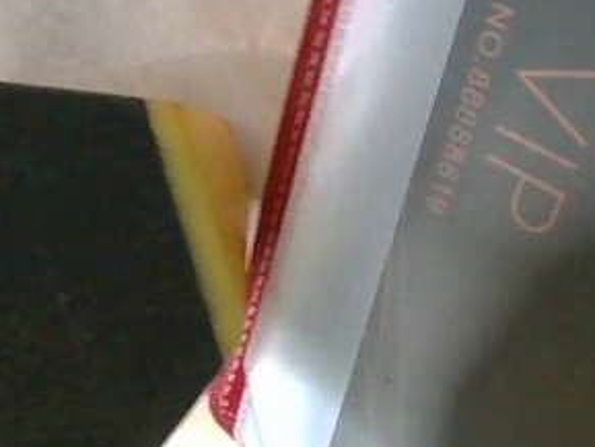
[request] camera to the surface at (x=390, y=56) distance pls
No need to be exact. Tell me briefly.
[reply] The camera is separated from the surface at (x=390, y=56) by 0.10 m.
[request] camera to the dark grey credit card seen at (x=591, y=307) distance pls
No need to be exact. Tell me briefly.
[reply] The camera is separated from the dark grey credit card seen at (x=591, y=307) by 0.08 m.
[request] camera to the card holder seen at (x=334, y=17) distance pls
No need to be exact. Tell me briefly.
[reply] The camera is separated from the card holder seen at (x=334, y=17) by 0.10 m.
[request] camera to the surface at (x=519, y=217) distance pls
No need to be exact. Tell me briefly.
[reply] The camera is separated from the surface at (x=519, y=217) by 0.09 m.
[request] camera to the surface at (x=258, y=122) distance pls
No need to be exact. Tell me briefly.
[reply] The camera is separated from the surface at (x=258, y=122) by 0.13 m.
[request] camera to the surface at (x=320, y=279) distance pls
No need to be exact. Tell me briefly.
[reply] The camera is separated from the surface at (x=320, y=279) by 0.11 m.
